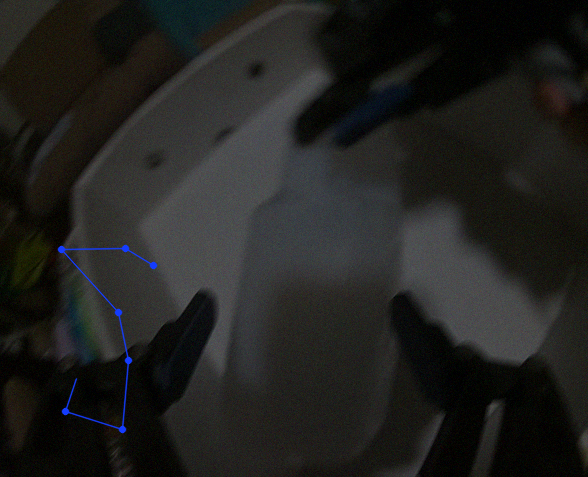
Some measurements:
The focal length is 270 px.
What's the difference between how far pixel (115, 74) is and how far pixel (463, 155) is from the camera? 17.9in
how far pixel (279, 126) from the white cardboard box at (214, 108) 2.9in
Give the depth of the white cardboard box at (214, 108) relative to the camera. 10.0in
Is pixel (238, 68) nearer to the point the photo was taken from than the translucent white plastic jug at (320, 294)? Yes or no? no
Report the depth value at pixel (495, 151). 7.1in
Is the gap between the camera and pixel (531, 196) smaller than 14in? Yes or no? yes
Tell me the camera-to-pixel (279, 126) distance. 10.7in
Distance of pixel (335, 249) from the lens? 8.1in
